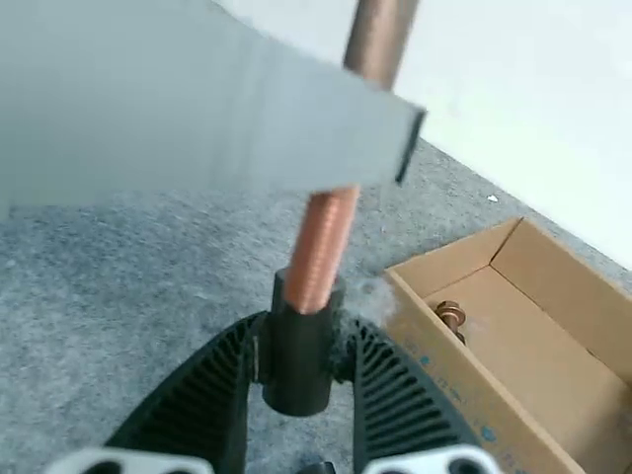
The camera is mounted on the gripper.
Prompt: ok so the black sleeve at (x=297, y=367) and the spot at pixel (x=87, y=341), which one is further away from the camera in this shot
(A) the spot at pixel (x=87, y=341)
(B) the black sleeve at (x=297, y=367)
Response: (A) the spot at pixel (x=87, y=341)

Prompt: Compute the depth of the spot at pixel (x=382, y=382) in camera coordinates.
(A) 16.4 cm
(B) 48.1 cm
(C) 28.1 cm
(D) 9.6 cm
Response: (D) 9.6 cm

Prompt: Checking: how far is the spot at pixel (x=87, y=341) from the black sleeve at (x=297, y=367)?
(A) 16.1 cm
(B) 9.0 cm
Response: (A) 16.1 cm

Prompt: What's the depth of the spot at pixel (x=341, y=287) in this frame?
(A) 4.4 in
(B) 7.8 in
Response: (A) 4.4 in

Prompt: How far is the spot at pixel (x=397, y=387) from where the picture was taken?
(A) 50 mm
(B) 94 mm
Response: (B) 94 mm

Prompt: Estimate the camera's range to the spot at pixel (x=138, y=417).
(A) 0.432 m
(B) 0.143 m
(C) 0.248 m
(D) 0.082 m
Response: (D) 0.082 m

